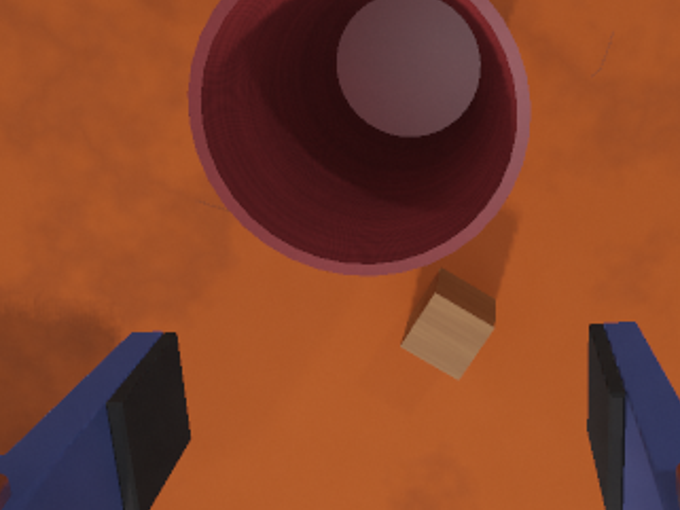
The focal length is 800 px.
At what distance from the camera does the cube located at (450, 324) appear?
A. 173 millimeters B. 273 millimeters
B.

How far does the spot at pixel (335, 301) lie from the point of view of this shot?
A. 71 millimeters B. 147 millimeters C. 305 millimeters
C.

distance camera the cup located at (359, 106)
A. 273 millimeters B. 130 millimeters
A.

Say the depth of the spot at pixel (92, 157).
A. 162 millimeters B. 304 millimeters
B.

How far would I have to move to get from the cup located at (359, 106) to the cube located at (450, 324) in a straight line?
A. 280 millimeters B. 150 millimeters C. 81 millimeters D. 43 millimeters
C.

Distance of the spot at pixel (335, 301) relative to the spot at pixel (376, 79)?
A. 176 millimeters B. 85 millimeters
B.

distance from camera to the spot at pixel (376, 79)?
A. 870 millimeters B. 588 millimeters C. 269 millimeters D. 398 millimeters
C.

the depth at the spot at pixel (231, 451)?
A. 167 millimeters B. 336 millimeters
B.

